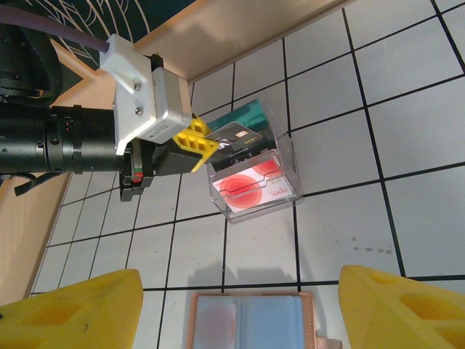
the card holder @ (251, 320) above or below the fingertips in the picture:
below
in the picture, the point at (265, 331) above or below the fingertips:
below
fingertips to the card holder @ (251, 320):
right: 1.8 centimetres, then down: 20.5 centimetres, then forward: 14.1 centimetres
